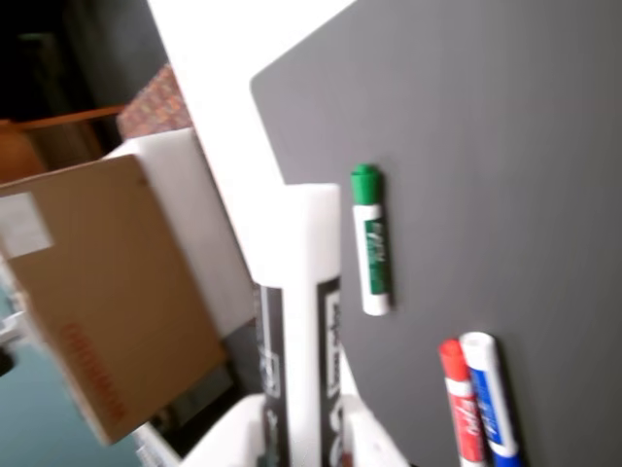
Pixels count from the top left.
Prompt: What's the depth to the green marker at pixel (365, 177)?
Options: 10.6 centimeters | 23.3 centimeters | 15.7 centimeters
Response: 23.3 centimeters

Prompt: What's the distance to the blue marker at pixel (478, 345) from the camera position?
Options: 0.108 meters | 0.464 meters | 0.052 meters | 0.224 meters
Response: 0.224 meters

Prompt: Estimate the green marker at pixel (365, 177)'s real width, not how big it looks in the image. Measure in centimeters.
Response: 2.1 centimeters

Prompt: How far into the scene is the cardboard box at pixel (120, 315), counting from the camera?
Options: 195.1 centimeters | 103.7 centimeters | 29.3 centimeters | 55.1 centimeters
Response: 55.1 centimeters

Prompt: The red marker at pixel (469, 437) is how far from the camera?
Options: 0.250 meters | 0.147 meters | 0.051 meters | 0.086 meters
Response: 0.250 meters

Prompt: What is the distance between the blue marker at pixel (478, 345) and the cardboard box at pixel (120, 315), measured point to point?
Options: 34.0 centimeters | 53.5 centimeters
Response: 53.5 centimeters

